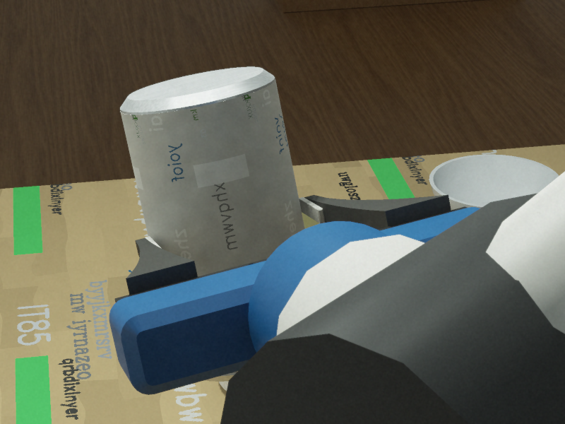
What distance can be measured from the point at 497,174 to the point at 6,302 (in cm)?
39.3

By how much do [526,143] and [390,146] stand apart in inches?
10.22

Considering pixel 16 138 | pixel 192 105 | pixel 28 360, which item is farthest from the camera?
pixel 16 138

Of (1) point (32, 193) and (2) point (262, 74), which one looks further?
(1) point (32, 193)

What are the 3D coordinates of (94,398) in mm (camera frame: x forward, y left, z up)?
(922, 115, -115)

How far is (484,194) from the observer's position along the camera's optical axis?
3.826 ft

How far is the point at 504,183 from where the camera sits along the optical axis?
116.7cm

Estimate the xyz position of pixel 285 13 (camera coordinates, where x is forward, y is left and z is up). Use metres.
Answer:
(3.594, -0.008, 0.475)

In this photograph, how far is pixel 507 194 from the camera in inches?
45.81

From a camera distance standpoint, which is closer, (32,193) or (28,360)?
(28,360)

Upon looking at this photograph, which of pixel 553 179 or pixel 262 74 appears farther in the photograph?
pixel 553 179

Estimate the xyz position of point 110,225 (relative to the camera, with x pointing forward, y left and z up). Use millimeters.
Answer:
(1142, 131, -10)

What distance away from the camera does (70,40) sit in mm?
3435

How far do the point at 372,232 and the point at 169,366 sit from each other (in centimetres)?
7.8

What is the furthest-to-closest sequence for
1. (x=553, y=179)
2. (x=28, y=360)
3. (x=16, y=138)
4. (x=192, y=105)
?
(x=16, y=138) → (x=553, y=179) → (x=28, y=360) → (x=192, y=105)

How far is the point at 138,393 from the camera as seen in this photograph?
36.46 inches

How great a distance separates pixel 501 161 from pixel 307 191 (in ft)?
0.506

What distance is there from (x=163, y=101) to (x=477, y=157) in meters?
0.602

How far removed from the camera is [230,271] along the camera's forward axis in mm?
509

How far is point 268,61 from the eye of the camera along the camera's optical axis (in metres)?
3.292

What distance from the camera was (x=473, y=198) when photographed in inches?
45.78

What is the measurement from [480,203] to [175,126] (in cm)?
59.5

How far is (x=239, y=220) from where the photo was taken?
0.608 meters
